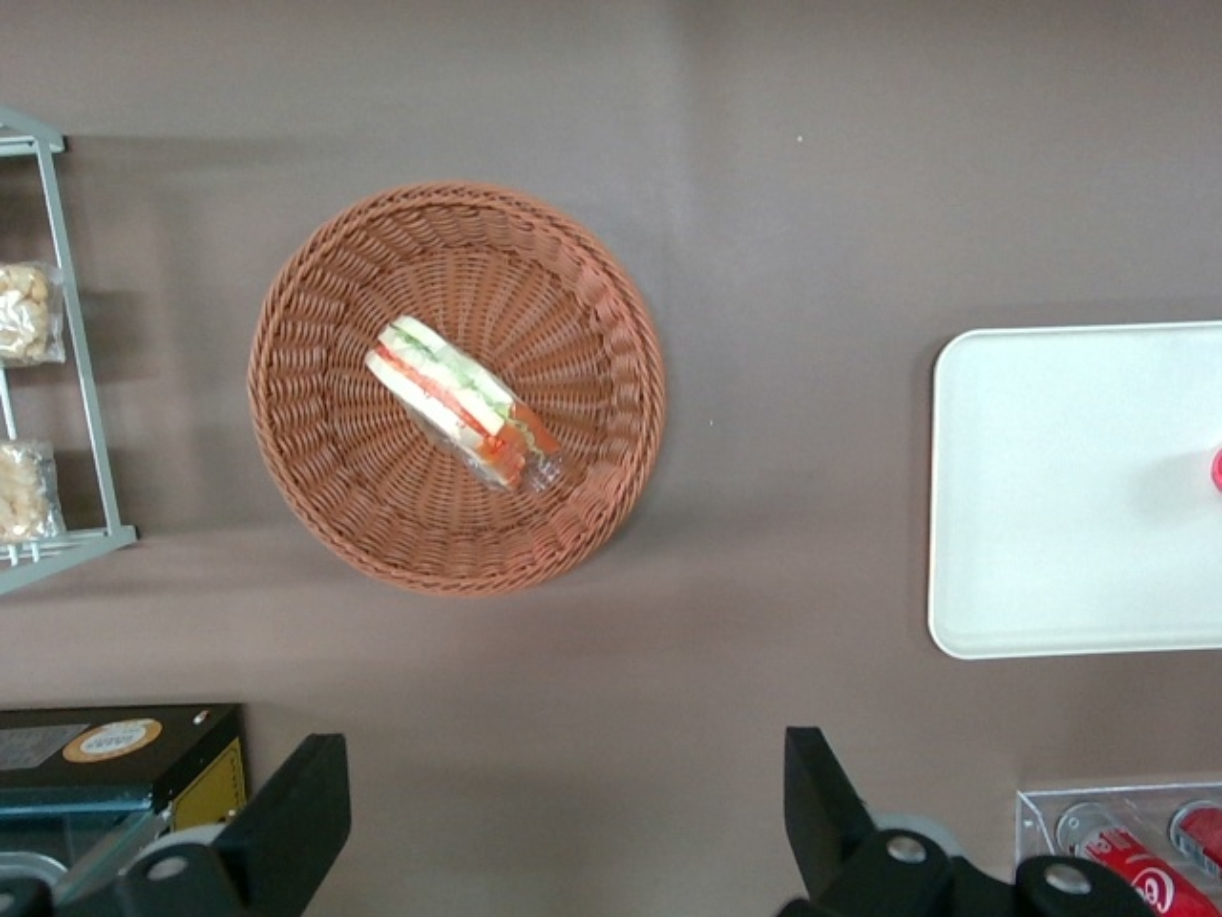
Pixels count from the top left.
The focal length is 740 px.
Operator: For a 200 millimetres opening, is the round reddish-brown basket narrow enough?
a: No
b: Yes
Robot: a
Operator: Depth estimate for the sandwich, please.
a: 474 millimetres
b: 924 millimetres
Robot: a
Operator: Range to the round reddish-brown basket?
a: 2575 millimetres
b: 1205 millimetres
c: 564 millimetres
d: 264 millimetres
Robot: c
